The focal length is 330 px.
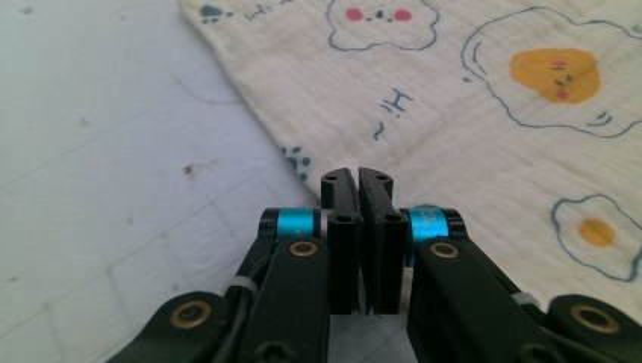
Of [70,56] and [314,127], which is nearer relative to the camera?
[314,127]

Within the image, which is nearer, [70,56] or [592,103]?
[592,103]

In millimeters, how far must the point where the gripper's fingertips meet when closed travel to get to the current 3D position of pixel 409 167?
31

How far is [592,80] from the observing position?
0.474 feet

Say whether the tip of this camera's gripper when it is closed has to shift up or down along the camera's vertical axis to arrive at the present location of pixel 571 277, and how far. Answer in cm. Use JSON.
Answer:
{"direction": "down", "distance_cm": 2.3}

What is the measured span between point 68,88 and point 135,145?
5.4 cm

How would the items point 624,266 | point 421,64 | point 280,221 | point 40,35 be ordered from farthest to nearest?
point 40,35 > point 421,64 > point 624,266 > point 280,221

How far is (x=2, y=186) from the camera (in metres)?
0.129

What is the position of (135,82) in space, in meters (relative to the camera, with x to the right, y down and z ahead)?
(-0.088, -0.047, 0.155)

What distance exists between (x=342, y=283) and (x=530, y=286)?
6.7 cm

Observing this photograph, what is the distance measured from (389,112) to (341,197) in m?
0.066

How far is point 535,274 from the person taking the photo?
10.6cm

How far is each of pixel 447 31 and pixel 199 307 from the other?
0.549ft

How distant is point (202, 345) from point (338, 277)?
37 millimetres

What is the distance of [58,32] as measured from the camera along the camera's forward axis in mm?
176

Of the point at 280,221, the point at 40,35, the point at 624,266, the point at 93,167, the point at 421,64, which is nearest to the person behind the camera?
the point at 280,221

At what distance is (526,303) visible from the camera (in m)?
0.061

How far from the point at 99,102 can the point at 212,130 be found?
0.059 meters

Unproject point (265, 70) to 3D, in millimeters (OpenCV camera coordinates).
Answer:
(-26, -53, 155)

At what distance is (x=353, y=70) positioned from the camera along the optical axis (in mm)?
153

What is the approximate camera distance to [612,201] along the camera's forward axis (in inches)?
4.59

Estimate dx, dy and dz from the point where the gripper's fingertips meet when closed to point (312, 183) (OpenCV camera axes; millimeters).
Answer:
(-13, -7, 11)

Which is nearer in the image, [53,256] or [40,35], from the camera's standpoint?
[53,256]

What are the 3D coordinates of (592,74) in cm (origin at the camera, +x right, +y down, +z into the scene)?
(12.2, -4.8, 14.6)

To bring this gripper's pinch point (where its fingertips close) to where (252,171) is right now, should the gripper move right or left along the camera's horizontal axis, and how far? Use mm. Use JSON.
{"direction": "left", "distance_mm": 37}

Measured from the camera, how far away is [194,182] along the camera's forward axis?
12.7cm

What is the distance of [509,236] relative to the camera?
0.367 ft
